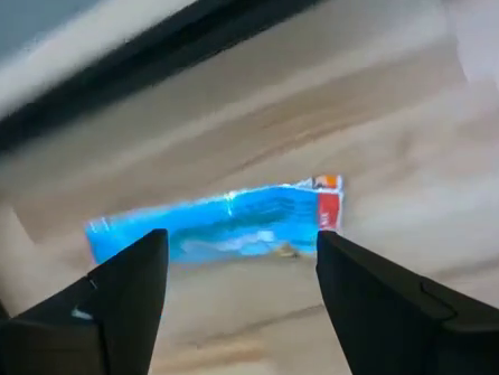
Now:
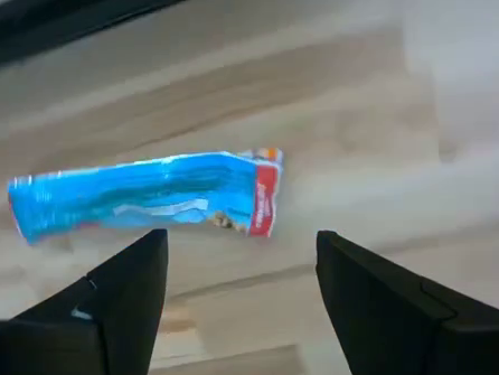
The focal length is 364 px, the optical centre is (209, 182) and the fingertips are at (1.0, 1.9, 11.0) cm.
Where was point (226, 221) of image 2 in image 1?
[292, 251]
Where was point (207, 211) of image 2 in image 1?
[272, 242]
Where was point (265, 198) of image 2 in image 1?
[329, 225]
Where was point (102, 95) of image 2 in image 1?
[165, 140]
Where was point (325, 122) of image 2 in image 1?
[389, 142]
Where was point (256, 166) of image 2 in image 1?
[317, 194]
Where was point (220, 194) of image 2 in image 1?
[284, 225]
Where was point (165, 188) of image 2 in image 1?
[229, 223]
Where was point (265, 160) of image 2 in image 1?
[326, 188]
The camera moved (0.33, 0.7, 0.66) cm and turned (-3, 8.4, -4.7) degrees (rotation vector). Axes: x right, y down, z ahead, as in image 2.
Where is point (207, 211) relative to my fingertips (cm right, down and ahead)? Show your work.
Same point in image 1: (272, 242)
Lens distortion: small
Without the rotation = (272, 242) rotated by (3, -8.4, 4.7) degrees = (214, 225)
Disparity in y = 225 - 211 = 14 px
Pixels from centre = 225 - 182 = 43 px
Depth = (focal length · move down - pixels from centre · move ahead) / disparity = (364 · 0.7 - 43 · 0.66) / 14 = (254.8 - 28.38) / 14 = 226.42 / 14 = 16.2 cm
Right of the camera = (x - centre x) · depth / focal length = (207 - 209) · 16.2 / 364 = -0.1 cm
Down from the camera = (y - centre y) · depth / focal length = (211 - 182) · 16.2 / 364 = 1.3 cm
Offset = (right, down, depth) - fingertips = (-0.1, 1.3, 16.2) - (1.0, 1.9, 11.0) = (-1.1, -0.6, 5.2) cm
Between the fingers? no
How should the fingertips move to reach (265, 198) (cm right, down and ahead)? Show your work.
Same point in image 1: (329, 225)
Lens distortion: small
Without the rotation = (329, 225) rotated by (3, -8.4, 4.7) degrees = (269, 212)
Disparity in y = 212 - 198 = 14 px
Pixels from centre = 212 - 182 = 30 px
Depth = (focal length · move down - pixels from centre · move ahead) / disparity = (364 · 0.7 - 30 · 0.66) / 14 = (254.8 - 19.8) / 14 = 235 / 14 = 16.8 cm
Right of the camera = (x - centre x) · depth / focal length = (265 - 209) · 16.8 / 364 = 2.6 cm
Down from the camera = (y - centre y) · depth / focal length = (198 - 182) · 16.8 / 364 = 0.7 cm
Offset = (right, down, depth) - fingertips = (2.6, 0.7, 16.8) - (1.0, 1.9, 11.0) = (1.6, -1.2, 5.8) cm
Between the fingers? no
